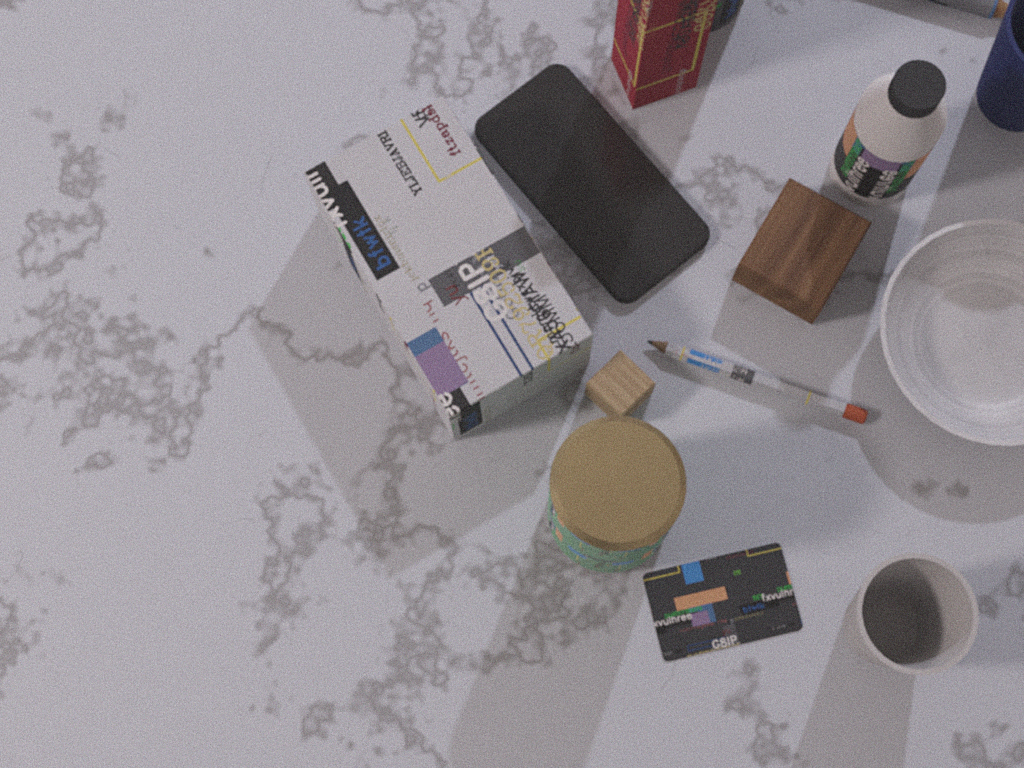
- What's the distance between the card located at (x=722, y=602) and the pencil located at (x=762, y=381)?
- 13.7 cm
- camera to the block located at (x=801, y=251) distance pls
- 91.4 cm
- Give me the depth of the card located at (x=722, y=602).
- 89.6 cm
- Along the viewing direction, how far away is the cup located at (x=913, y=615)?
- 89.0 cm
- How far would I have to move to get from the cup located at (x=913, y=615) to the spot at pixel (x=41, y=745) in a straight line?
- 52.1 cm
